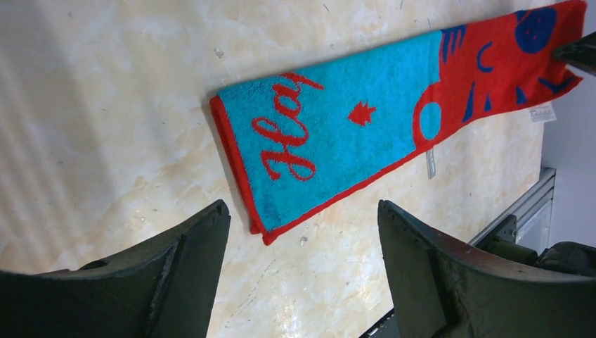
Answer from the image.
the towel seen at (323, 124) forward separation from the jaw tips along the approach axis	11.9 centimetres
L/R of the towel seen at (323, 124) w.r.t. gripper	Right
